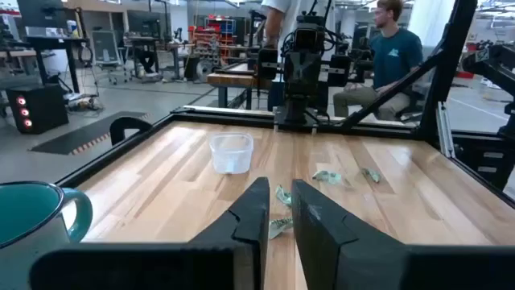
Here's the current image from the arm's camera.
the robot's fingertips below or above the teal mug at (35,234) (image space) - Above.
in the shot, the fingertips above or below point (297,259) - Above.
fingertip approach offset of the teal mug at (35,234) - 7.6 centimetres.
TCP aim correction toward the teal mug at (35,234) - Left: 19.4 centimetres, down: 8.3 centimetres.
